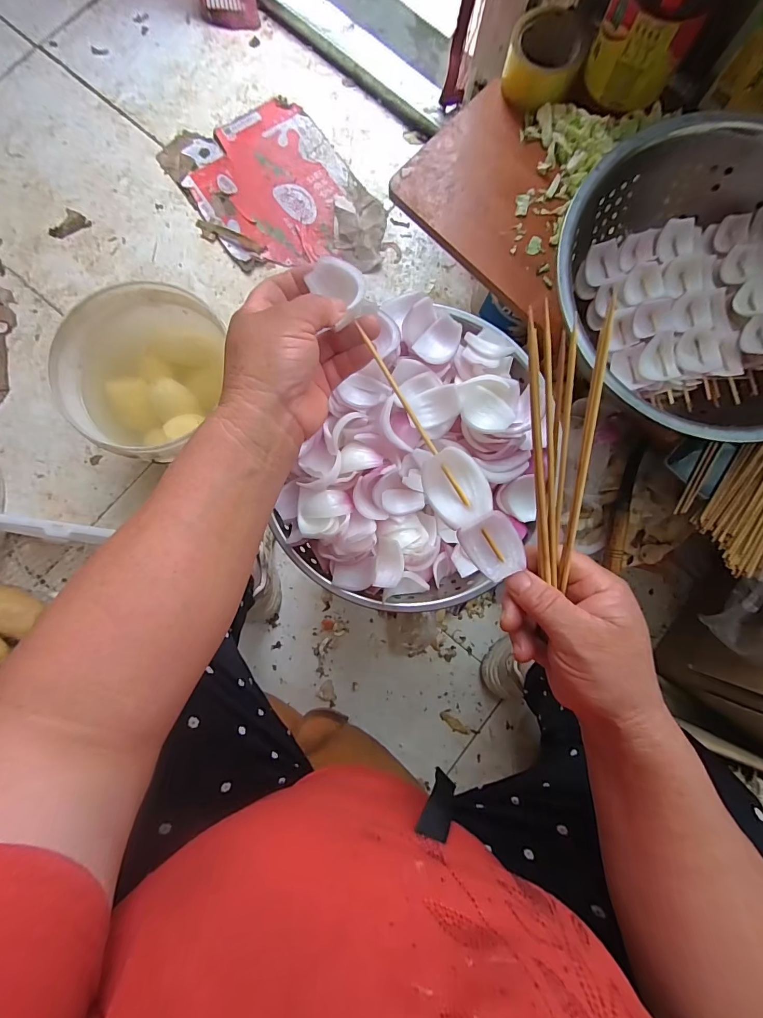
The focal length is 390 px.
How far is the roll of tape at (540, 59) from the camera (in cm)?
52.2
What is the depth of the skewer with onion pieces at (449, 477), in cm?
27.0
